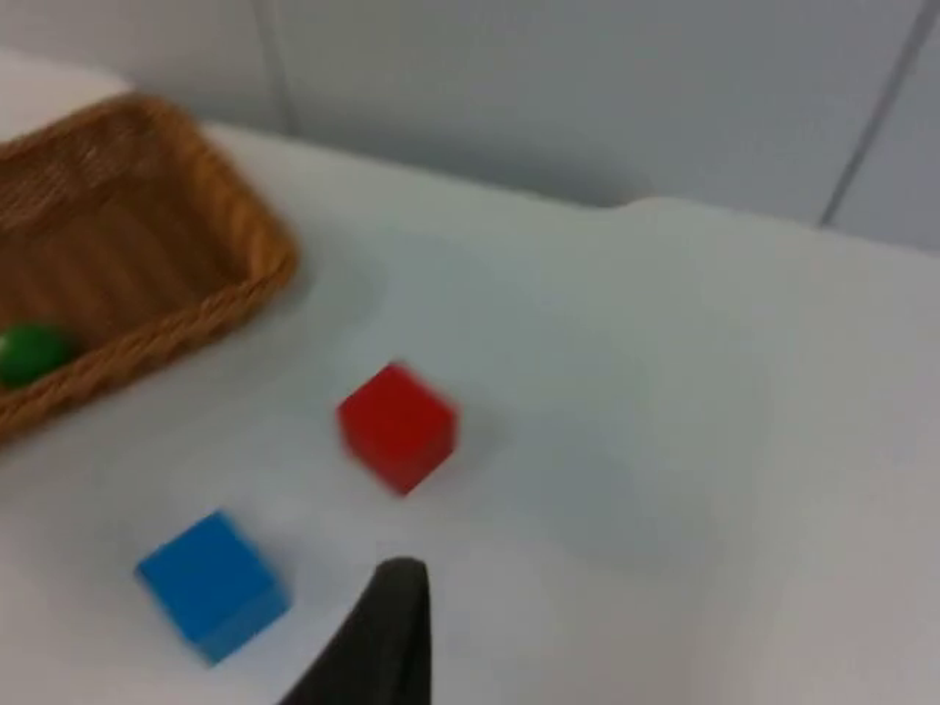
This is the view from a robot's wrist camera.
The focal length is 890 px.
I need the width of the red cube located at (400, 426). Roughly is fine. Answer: 6 centimeters
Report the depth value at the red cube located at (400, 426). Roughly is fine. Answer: 48 centimeters
